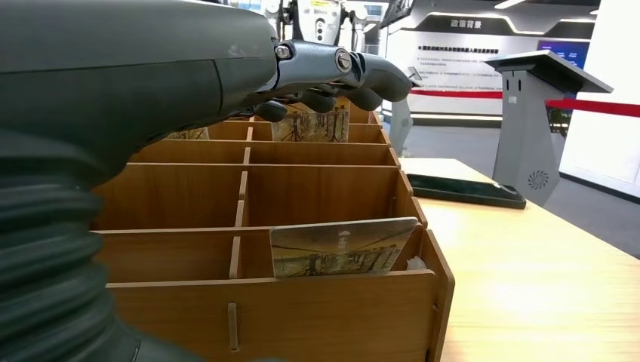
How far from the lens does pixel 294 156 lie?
226 mm

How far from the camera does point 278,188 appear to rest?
0.704 feet

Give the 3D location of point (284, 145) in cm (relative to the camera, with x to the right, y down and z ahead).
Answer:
(-2.3, -2.7, 22.3)

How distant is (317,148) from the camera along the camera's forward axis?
0.23 meters

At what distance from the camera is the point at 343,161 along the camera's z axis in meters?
0.23

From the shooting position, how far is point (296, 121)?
0.22 m

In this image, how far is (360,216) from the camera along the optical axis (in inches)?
8.96

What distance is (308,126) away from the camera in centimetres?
22.4

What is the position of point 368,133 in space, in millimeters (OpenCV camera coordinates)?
(38, -38, 248)

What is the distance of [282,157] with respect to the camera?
225 millimetres

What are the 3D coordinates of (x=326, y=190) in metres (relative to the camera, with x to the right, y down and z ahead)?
(0.005, 0.004, 0.219)

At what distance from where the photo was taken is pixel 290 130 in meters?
0.22
